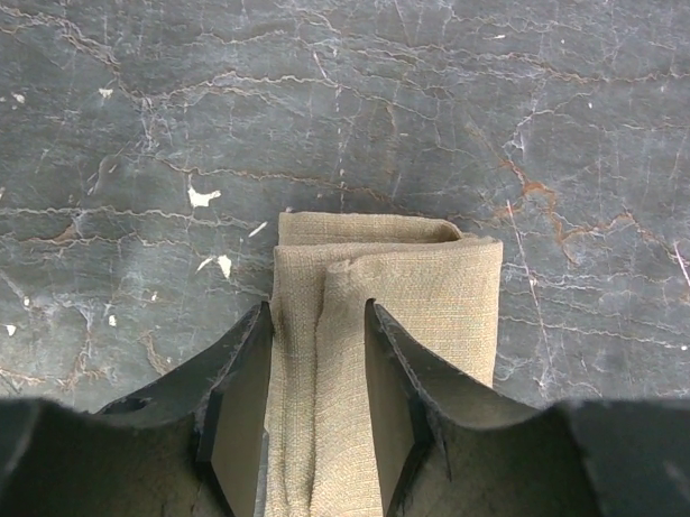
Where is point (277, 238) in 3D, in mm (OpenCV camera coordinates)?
(-25, -7, 176)

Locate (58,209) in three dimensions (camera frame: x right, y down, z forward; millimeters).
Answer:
(-95, -16, 155)

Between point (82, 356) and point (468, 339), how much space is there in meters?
0.13

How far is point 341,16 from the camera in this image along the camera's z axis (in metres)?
0.18

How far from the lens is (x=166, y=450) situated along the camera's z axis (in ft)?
0.16

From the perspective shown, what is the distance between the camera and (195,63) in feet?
0.54

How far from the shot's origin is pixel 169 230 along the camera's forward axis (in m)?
0.17

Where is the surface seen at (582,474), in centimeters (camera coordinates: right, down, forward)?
(1.6, 1.4, 3.3)

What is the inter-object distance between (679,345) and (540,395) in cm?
7.7

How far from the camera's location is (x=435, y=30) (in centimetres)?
19.0

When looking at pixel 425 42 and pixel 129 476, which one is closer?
pixel 129 476

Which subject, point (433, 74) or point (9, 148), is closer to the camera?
point (9, 148)

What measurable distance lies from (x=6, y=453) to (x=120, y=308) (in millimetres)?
142

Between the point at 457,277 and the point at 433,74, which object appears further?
the point at 433,74

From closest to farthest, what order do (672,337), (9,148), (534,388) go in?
(9,148) < (534,388) < (672,337)

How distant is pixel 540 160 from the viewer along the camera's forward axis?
20.6 cm

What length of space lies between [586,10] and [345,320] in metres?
0.17

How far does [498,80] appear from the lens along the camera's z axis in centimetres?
19.8

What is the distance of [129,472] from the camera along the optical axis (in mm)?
47

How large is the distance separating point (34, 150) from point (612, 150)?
227mm

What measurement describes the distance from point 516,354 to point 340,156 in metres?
0.11

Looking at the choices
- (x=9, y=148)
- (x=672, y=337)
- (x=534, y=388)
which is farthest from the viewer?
(x=672, y=337)

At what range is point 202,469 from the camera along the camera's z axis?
0.206 feet
